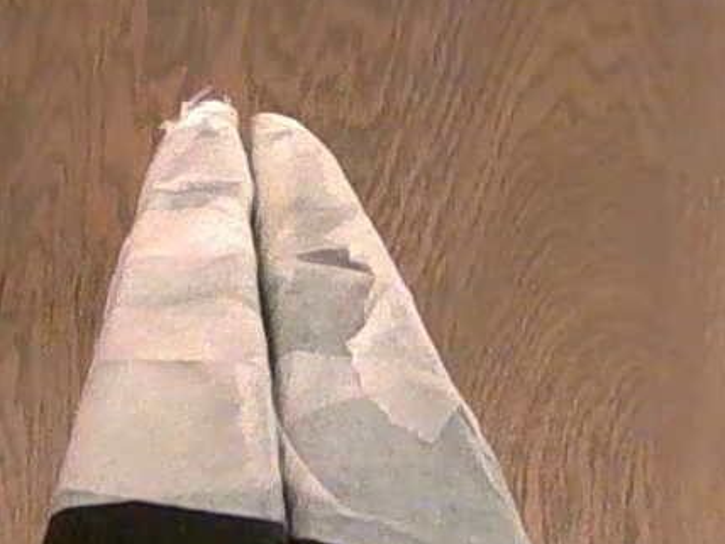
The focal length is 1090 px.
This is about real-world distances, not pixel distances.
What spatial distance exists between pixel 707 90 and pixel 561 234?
0.447 ft

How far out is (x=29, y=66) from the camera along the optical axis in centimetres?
64.1

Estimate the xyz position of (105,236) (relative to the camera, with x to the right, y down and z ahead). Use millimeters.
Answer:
(-153, -21, 637)

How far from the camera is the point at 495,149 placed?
2.289 ft

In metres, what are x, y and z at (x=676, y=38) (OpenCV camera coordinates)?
(0.194, -0.149, 0.735)

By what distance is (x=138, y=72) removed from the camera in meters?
0.655

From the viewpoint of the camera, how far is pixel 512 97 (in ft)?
2.312

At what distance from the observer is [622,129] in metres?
0.718

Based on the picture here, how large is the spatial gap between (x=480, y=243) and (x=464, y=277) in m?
0.023

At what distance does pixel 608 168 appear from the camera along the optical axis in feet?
2.336

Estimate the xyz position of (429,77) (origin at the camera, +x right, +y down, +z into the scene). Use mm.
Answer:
(39, -122, 695)

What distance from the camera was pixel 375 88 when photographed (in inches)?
27.01

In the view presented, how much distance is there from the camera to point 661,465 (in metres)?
0.692

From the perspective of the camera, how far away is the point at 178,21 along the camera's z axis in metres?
0.665
